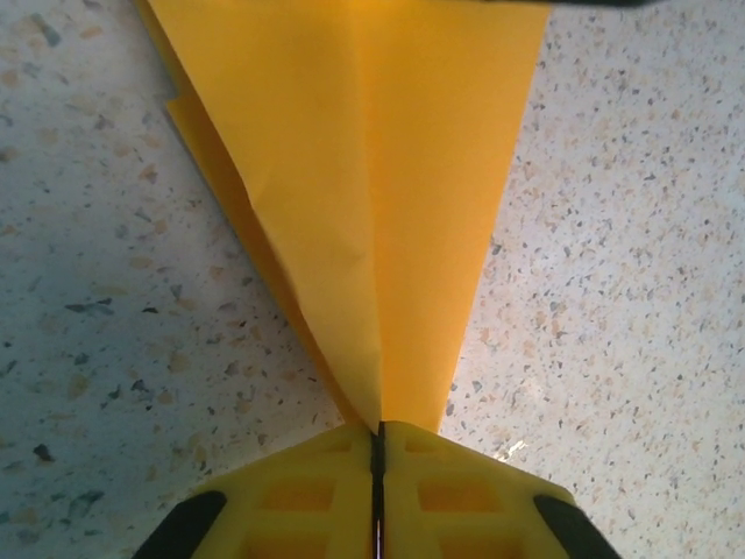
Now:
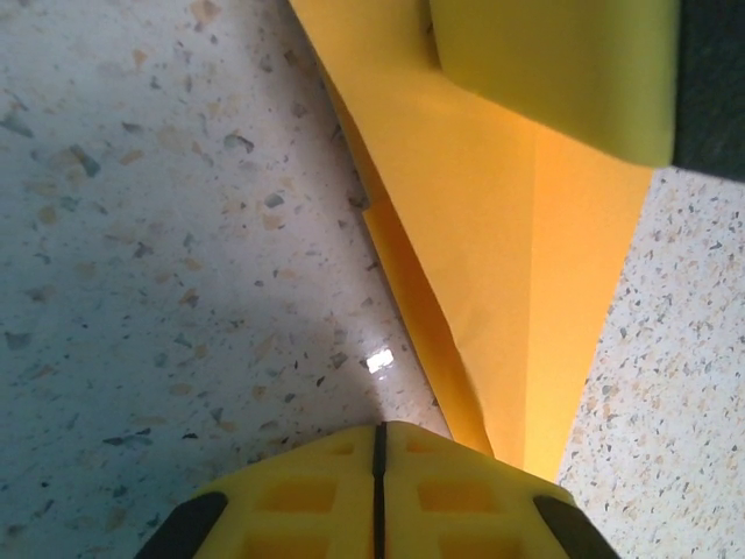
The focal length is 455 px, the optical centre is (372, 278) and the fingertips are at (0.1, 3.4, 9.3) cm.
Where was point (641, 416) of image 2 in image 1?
[589, 336]
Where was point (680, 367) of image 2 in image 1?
[623, 291]
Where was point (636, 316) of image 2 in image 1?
[578, 236]
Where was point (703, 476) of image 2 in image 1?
[652, 402]
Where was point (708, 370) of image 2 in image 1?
[650, 297]
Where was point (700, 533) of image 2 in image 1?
[651, 459]
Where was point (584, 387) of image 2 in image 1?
[532, 300]
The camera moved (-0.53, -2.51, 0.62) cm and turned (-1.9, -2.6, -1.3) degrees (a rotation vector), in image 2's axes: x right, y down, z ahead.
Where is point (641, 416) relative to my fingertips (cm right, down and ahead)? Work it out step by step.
Same point in image 1: (589, 336)
Lens distortion: small
With the camera's turn undone = (589, 336) rotated by (1.9, 2.6, 1.3) degrees = (613, 327)
Shift in y = 327 − 416 = -89 px
Pixels from centre = 327 − 278 = 49 px
Depth = (focal length × move down − pixels from centre × move ahead) / shift = (455 × (-2.51) − 49 × 0.62) / (-89) = (-1142.05 − 30.38) / (-89) = -1172.43 / (-89) = 13.2 cm
Right of the camera ≈ 8.0 cm
Down from the camera ≈ 4.0 cm
From the fingertips = (right, down, depth) − fingertips = (8.0, 4.0, 13.2) − (0.1, 3.4, 9.3) = (7.9, 0.6, 3.9) cm
Between the fingers? no
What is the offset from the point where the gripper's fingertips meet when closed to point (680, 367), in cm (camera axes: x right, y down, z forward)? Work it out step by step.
Same point in image 1: (623, 291)
Lens distortion: small
With the camera's turn undone = (623, 291) rotated by (1.9, 2.6, 1.3) degrees = (650, 282)
Shift in y = 282 − 367 = -85 px
Pixels from centre = 282 − 278 = 4 px
Depth = (focal length × move down − pixels from centre × move ahead) / shift = (455 × (-2.51) − 4 × 0.62) / (-85) = (-1142.05 − 2.48) / (-85) = -1144.53 / (-85) = 13.5 cm
Right of the camera = (x − centre x) × depth / focal length = (680 − 372) × 13.5 / 455 = 9.1 cm
Down from the camera = (y − centre y) × depth / focal length = (367 − 278) × 13.5 / 455 = 2.6 cm
From the fingertips = (right, down, depth) − fingertips = (9.1, 2.6, 13.5) − (0.1, 3.4, 9.3) = (9.0, -0.8, 4.2) cm
Between the fingers? no
